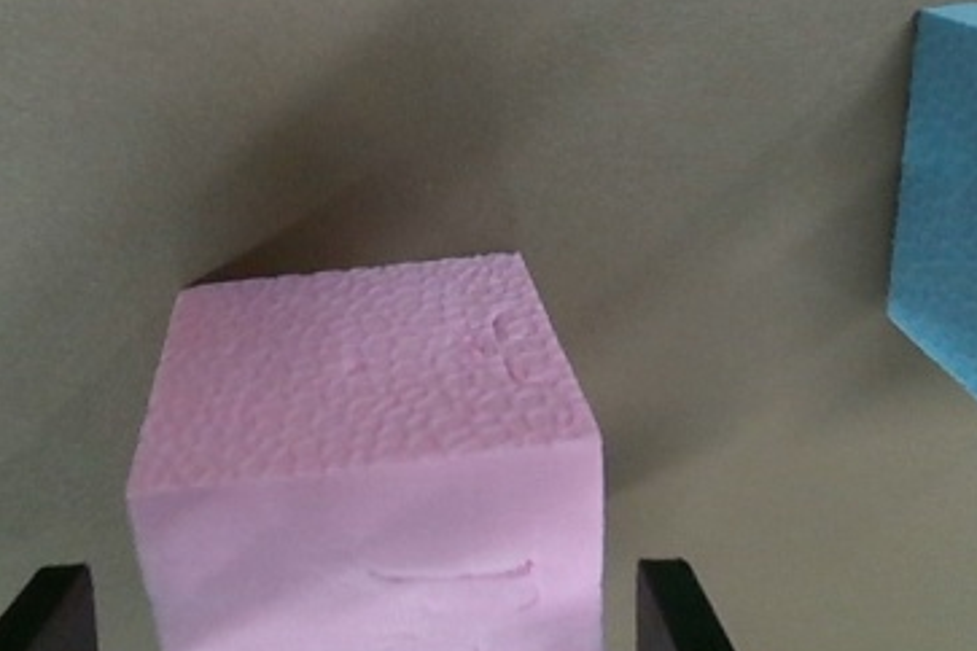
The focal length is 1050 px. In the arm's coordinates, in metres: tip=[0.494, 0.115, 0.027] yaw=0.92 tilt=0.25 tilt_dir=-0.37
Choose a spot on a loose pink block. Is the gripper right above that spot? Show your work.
Loose pink block: at (367, 555)
Where the gripper would land: (365, 590)
Offset right in the picture ≈ 0.000 m
Offset up in the picture ≈ 0.028 m
Picture right, in the arm's axes = (cos(yaw), sin(yaw)) = (cos(0.92), sin(0.92)) = (0.606, 0.796)
Picture up, in the arm's axes = (-sin(yaw), cos(yaw)) = (-0.796, 0.606)
Move = offset right × picture right + offset up × picture up = 0.000 × (0.606, 0.796) + 0.028 × (-0.796, 0.606) = (-0.022, 0.017) m
Target = tip + move = (0.494, 0.115) + (-0.022, 0.017) = (0.472, 0.132) m
Distance to move = √((-0.022)² + 0.017²) = 0.028 m
Lined up (within 0.02 m)? 0.028 ≥ 0.02, so no
